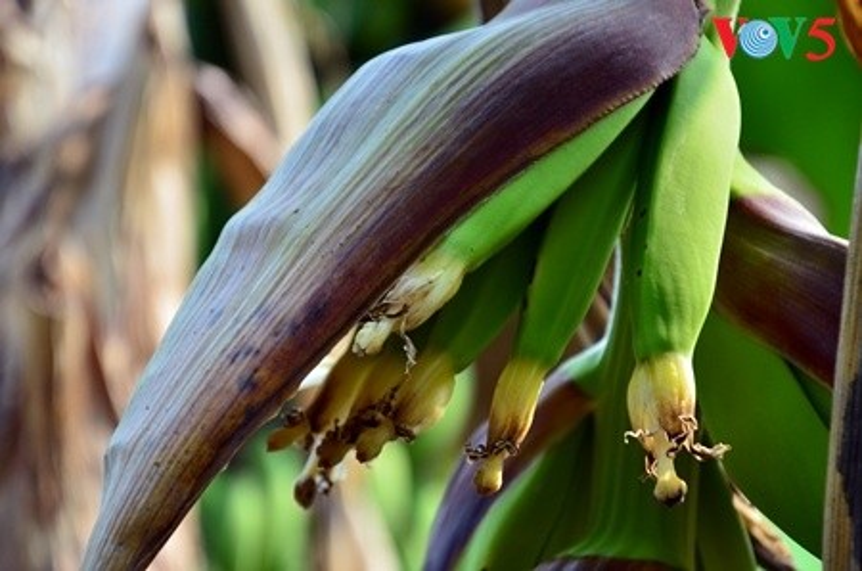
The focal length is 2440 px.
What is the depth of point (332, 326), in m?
0.682
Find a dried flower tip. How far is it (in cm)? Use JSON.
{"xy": [663, 418], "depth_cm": 71.7}
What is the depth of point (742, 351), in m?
0.802
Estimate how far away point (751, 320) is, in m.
0.775
